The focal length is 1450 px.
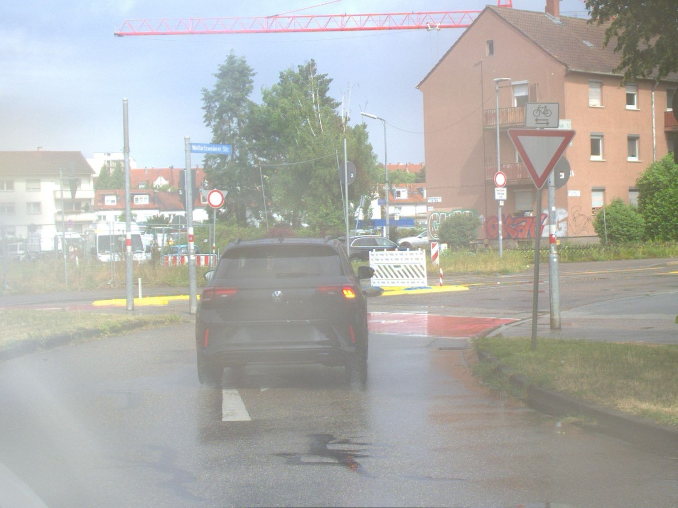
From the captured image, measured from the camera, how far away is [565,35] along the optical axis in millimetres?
76360

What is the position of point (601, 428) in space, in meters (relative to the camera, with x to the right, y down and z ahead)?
(2.09, 1.38, 11.58)

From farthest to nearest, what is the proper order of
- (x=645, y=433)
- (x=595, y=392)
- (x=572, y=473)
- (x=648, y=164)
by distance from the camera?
(x=648, y=164), (x=595, y=392), (x=645, y=433), (x=572, y=473)

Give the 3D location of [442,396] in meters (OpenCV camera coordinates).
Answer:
(1.02, 1.39, 14.31)

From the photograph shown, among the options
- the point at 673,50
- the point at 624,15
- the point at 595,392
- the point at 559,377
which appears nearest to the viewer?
the point at 595,392

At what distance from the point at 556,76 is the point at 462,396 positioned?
61.0 meters

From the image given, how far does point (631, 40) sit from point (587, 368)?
4145mm

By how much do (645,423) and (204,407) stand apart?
188 inches

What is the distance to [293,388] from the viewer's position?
564 inches

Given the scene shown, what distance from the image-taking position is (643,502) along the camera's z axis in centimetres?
844

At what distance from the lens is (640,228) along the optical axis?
69850mm

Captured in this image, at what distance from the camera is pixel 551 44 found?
74.0m

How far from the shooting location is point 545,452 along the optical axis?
409 inches

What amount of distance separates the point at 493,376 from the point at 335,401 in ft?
8.02

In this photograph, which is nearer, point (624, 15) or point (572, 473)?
point (572, 473)

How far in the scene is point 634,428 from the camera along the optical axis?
11154 mm

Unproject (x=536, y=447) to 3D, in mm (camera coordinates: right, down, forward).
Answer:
(1413, 1377, 10414)

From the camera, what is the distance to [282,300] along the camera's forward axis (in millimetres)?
14226

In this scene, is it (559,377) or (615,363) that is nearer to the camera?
(559,377)

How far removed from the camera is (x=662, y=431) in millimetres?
10597

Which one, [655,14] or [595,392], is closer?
[595,392]

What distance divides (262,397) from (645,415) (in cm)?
420

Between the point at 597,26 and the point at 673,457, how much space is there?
815 cm
